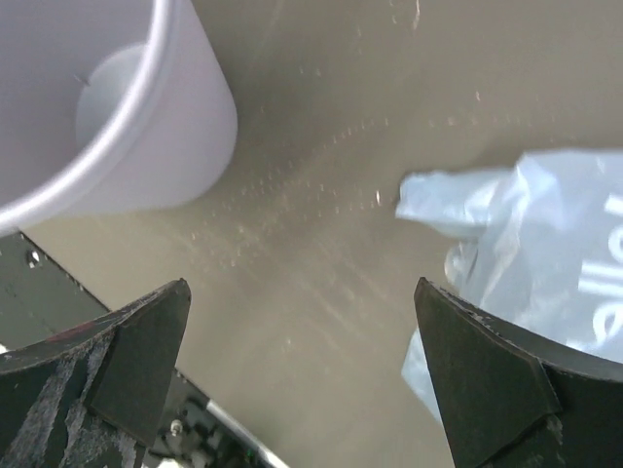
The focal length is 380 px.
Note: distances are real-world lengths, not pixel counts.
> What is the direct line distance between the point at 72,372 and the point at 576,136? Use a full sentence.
The 3D distance between the point at 72,372 and the point at 576,136 comes to 53.1 centimetres.
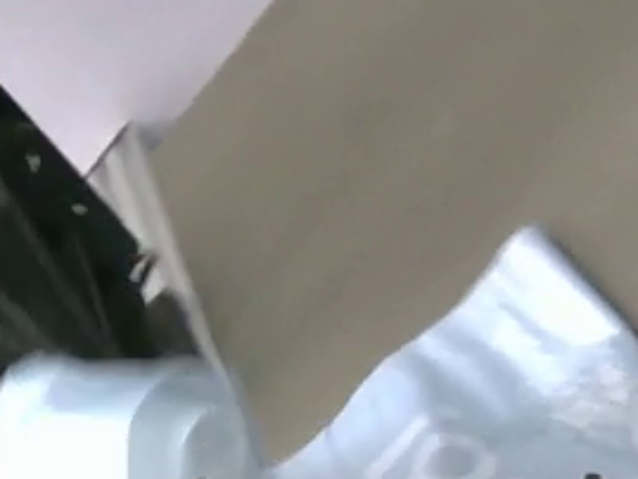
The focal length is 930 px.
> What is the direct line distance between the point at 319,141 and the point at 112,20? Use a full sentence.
The 3D distance between the point at 319,141 and the point at 112,20 comes to 23.8 centimetres.
